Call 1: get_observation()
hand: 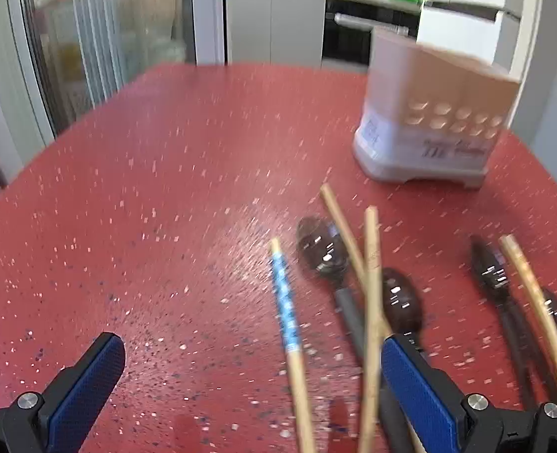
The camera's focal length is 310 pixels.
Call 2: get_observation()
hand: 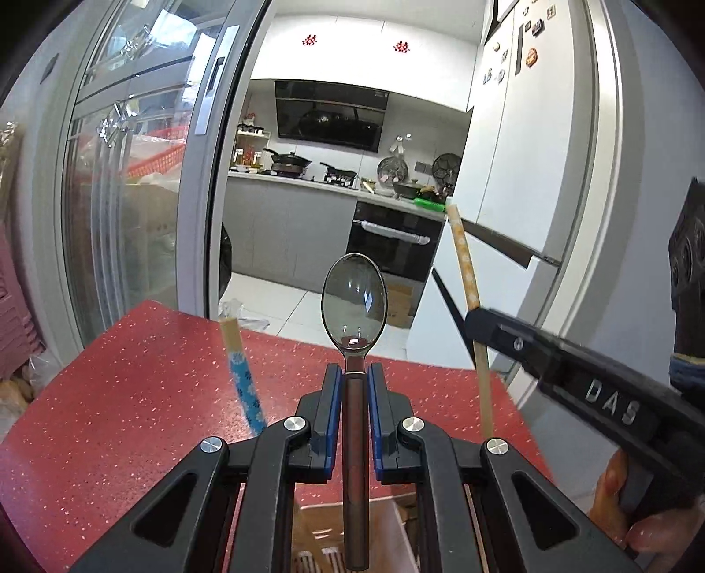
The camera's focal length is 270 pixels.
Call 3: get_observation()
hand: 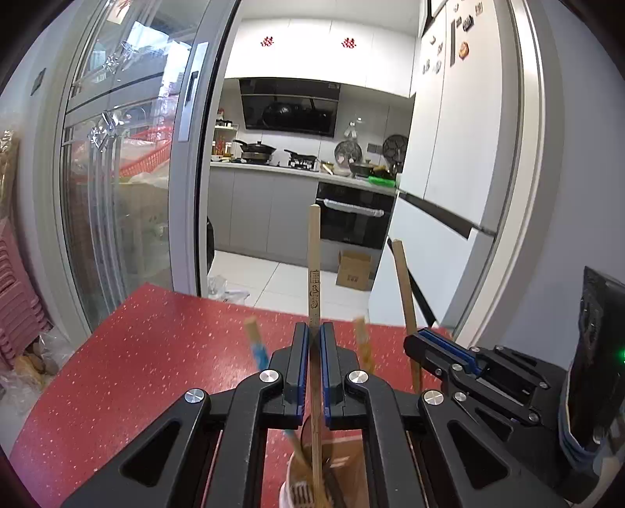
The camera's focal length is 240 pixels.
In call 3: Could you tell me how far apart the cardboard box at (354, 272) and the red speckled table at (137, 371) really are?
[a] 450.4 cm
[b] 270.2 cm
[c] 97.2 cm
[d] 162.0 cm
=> [d]
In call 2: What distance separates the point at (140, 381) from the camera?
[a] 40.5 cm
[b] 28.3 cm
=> [b]
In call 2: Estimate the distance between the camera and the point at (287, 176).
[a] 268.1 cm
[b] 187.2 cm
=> [b]
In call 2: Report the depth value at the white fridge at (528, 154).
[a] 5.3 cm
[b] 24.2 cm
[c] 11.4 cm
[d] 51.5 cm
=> [d]
